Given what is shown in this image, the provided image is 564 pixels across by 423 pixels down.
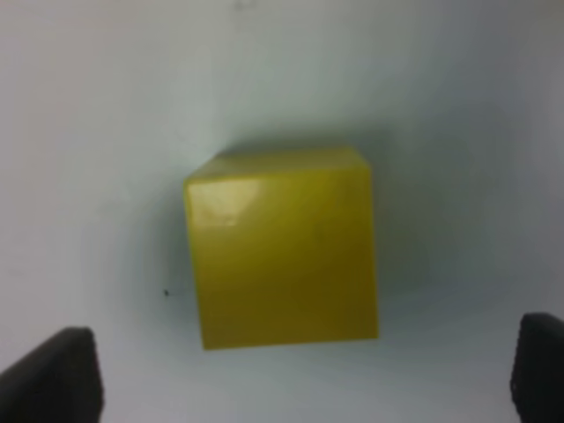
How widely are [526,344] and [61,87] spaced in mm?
135

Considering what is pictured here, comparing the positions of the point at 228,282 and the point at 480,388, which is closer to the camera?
the point at 228,282

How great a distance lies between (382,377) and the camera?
0.549 ft

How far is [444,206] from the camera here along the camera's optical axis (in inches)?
6.19

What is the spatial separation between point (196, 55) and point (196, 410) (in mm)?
108

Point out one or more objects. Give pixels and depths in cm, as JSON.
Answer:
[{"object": "loose yellow block", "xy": [282, 249], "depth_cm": 11.7}]

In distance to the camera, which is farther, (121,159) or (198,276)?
(121,159)

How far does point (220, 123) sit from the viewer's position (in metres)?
0.153

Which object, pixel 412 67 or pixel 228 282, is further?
pixel 412 67

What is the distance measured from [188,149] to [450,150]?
0.075m

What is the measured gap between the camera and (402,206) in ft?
0.515

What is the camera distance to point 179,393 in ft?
0.553

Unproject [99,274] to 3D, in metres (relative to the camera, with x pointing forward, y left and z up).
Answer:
(0.162, 0.055, -0.019)

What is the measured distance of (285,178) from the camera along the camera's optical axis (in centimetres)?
11.5

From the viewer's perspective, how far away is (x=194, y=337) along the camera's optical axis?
0.165 m

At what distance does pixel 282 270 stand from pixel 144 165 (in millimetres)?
61

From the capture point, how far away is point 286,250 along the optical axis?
0.385 feet

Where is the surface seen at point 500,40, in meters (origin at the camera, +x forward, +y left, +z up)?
(0.148, -0.059, 0.047)
